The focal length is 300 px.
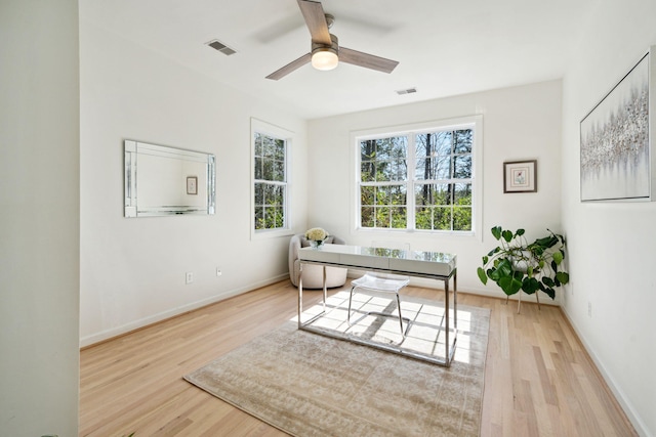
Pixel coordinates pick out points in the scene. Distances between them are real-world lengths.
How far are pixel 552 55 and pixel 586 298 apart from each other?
2407 millimetres

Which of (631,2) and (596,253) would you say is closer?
(631,2)

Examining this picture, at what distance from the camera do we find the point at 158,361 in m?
2.36

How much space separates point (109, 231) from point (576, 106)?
455 centimetres

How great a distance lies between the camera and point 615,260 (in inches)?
77.9

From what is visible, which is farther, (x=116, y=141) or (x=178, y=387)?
(x=116, y=141)

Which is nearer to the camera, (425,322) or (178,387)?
(178,387)

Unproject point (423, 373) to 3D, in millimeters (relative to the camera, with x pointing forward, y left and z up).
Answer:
(2207, -701, -1132)

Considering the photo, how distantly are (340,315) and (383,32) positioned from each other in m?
2.81

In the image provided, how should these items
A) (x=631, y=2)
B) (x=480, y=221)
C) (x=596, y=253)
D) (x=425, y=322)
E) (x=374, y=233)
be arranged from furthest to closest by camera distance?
(x=374, y=233), (x=480, y=221), (x=425, y=322), (x=596, y=253), (x=631, y=2)

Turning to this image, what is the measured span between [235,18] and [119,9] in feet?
2.92

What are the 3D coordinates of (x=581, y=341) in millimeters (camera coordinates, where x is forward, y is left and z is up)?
(2641, -2219, -1076)

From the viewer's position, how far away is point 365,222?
5039 mm

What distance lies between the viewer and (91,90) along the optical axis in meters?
2.58

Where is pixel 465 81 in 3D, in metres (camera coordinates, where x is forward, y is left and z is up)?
(3.69, -1.68, 1.68)

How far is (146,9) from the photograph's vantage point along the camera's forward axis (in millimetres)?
2385

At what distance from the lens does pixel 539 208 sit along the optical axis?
3.75 m

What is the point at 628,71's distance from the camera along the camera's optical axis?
175 cm

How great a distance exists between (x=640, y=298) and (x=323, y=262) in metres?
2.11

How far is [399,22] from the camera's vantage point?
2512mm

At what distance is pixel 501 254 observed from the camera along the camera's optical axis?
387cm

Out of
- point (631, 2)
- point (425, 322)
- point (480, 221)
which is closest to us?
point (631, 2)

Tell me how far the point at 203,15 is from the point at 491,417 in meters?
3.48
